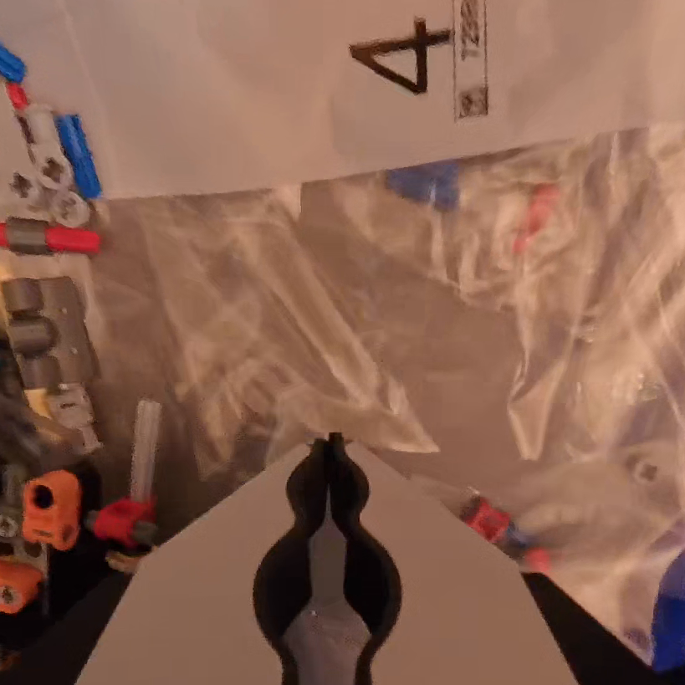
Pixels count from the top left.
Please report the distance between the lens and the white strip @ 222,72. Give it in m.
approximately 0.156 metres
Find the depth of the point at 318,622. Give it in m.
approximately 0.160 metres
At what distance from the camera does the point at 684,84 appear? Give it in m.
approximately 0.138 metres
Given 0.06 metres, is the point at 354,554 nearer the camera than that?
nope
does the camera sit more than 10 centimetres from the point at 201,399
yep
